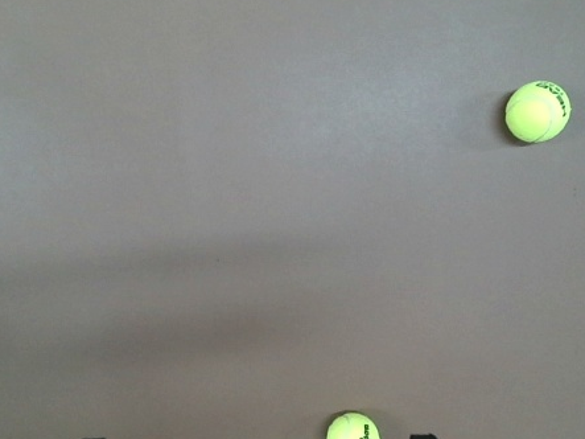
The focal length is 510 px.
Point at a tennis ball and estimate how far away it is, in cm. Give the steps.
Pixel: (538, 110)
Edges: (538, 81), (538, 142)
Apparent span = 142 − 81 = 61 px
True span ≈ 6.7 cm
Distance from the camera = focal length × true span ÷ apparent span = 510 × 6.7 ÷ 61 = 56.0 cm
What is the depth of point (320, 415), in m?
0.692
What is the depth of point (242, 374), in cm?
68.4
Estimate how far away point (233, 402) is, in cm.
69.2
